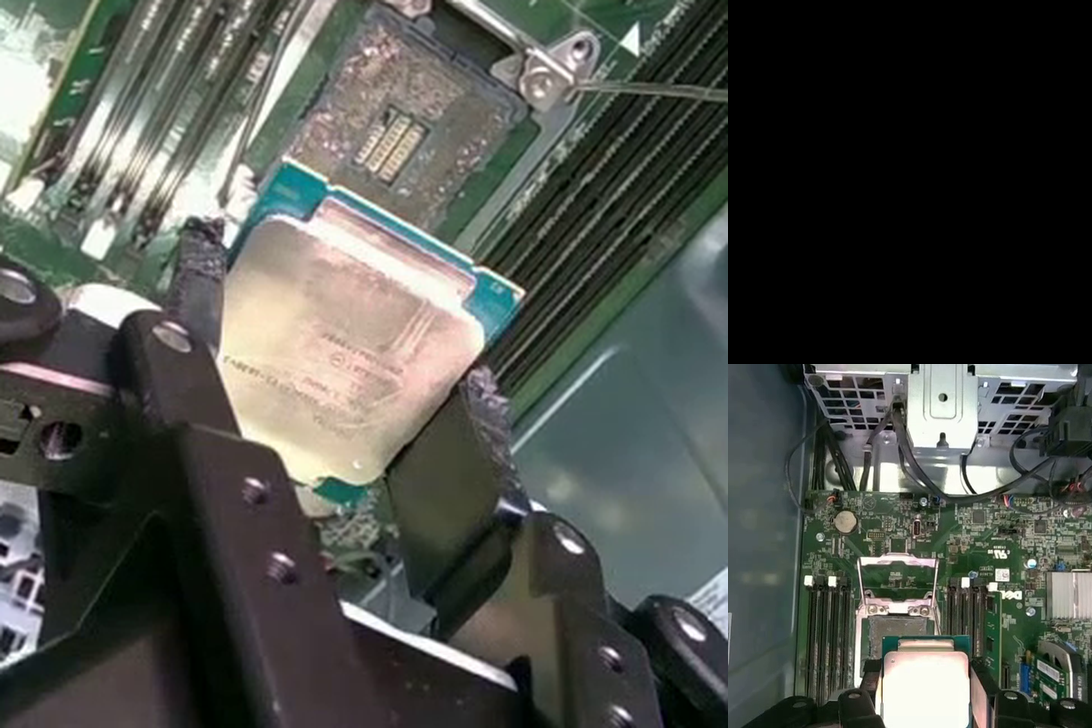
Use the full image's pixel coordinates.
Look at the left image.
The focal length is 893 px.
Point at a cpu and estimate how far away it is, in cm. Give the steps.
Pixel: (361, 345)
Endpoints: (224, 276), (442, 401)
Size in pixels = sqrt((442 - 224)^2 + (401 - 276)^2) = 251 px
Real size: about 4.2 cm
Depth = focal length * real size / size in pixels = 893 * 4.2 / 251 = 14.9 cm
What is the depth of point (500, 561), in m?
0.12
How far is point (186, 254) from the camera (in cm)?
13.6
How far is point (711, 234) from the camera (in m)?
0.26
